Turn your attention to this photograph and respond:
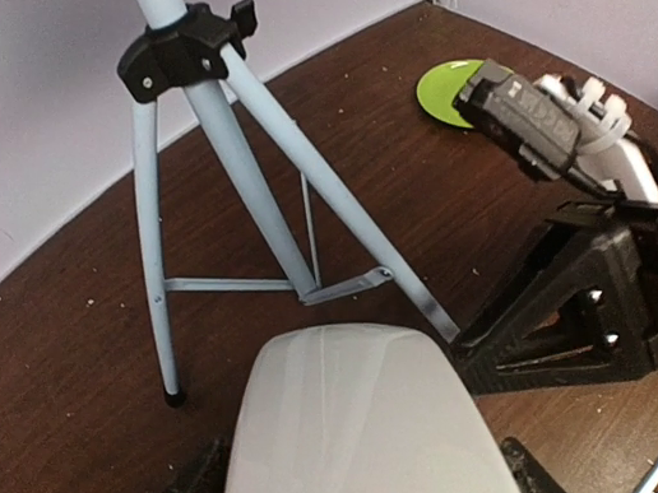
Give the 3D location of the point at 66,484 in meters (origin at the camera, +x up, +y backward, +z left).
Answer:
(-0.251, -0.353, 0.283)

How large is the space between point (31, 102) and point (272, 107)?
1.588ft

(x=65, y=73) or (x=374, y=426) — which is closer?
(x=374, y=426)

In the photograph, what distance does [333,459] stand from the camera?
0.07m

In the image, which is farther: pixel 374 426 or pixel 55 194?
pixel 55 194

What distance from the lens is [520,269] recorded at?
0.18 metres

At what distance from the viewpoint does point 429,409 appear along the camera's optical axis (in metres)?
0.09

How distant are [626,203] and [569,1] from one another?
60.5cm

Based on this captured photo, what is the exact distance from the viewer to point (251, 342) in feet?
1.33

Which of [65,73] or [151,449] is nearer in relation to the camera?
[151,449]

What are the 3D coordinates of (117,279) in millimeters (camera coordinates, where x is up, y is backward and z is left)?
(-41, -489, 261)

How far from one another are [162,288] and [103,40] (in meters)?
0.42

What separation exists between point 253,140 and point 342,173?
0.500 ft

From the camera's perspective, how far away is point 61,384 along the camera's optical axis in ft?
1.39

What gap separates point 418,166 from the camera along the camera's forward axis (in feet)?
1.59

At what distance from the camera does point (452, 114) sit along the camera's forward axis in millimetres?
508

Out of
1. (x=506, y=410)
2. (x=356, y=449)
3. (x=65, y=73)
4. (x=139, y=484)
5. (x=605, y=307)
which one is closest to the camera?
(x=356, y=449)

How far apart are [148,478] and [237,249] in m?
0.26

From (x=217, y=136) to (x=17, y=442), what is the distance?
46.2cm

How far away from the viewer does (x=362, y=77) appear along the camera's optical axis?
1.997 ft

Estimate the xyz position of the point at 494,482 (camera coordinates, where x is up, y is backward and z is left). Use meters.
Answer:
(-0.043, -0.067, -0.030)

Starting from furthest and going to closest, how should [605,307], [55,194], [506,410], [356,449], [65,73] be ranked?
[55,194], [65,73], [506,410], [605,307], [356,449]

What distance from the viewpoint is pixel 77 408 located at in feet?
1.32
